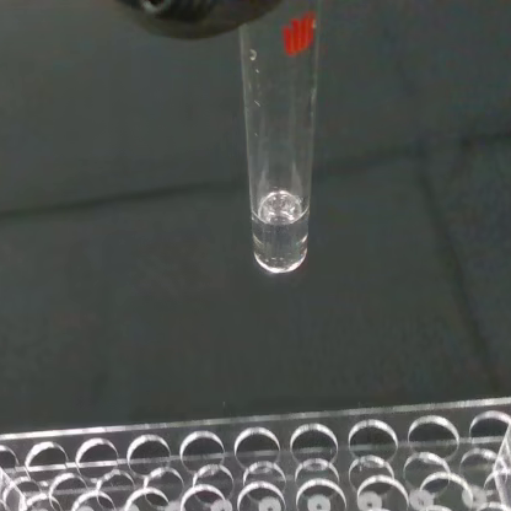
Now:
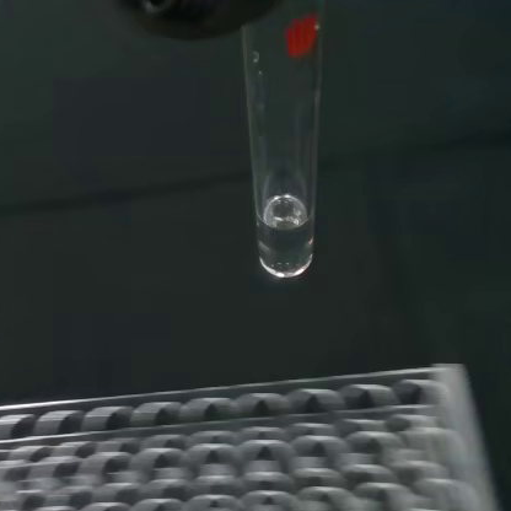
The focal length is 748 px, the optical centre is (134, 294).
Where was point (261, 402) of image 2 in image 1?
[316, 433]
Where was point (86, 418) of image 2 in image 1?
[123, 446]
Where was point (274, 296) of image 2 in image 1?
[333, 316]
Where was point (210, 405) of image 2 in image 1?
[259, 436]
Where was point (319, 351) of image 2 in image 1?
[384, 379]
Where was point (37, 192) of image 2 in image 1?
[81, 201]
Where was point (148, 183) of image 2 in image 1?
[197, 192]
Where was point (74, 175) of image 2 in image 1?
[120, 183]
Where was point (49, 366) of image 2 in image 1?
[89, 388]
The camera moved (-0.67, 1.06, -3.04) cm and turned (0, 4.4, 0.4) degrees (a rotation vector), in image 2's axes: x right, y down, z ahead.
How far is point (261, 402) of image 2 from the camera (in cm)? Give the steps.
In image 1: (316, 433)
Lens distortion: small
Corrected for the turn = (316, 433) rotated by (0, -4.4, -0.4) degrees = (257, 430)
Parallax in y = 430 − 402 = 28 px
Pixels from centre = 430 − 294 = 136 px
Depth = (focal length × move down − pixels from centre × move ahead) ÷ parallax = (748 × 1.06 − 136 × (-3.04)) ÷ 28 = (792.88 − (-413.44)) ÷ 28 = 1206.32 ÷ 28 = 43.1 cm
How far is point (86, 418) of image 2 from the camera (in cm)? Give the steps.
In image 1: (123, 446)
Lens distortion: small
Corrected for the turn = (123, 446) rotated by (0, -4.4, -0.4) degrees = (66, 447)
Parallax in y = 447 − 418 = 29 px
Pixels from centre = 447 − 294 = 153 px
Depth = (focal length × move down − pixels from centre × move ahead) ÷ parallax = (748 × 1.06 − 153 × (-3.04)) ÷ 29 = (792.88 − (-465.12)) ÷ 29 = 1258 ÷ 29 = 43.4 cm
